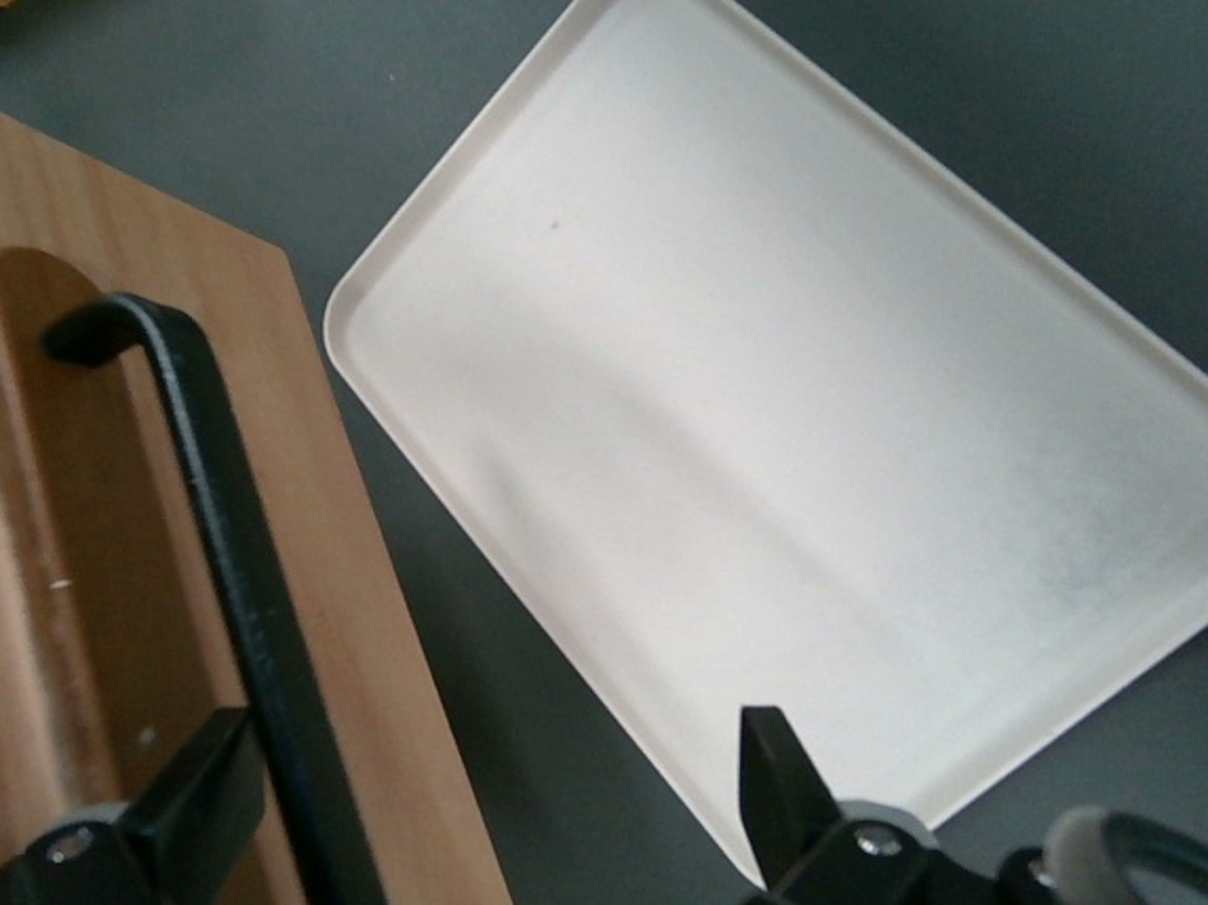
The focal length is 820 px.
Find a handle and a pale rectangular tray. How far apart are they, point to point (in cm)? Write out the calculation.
Handle: at (325, 830), depth ≈ 13.8 cm
Pale rectangular tray: at (783, 429), depth ≈ 35.9 cm
Gap across the image ≈ 16.0 cm
Depth gap = 35.9 - 13.8 = 22.1 cm
Total distance = √(gap across the image² + depth gap²) = √(16.0² + 22.1²) = 27.3 cm
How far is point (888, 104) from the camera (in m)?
0.349
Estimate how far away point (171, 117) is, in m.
0.503
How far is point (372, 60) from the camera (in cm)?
45.0
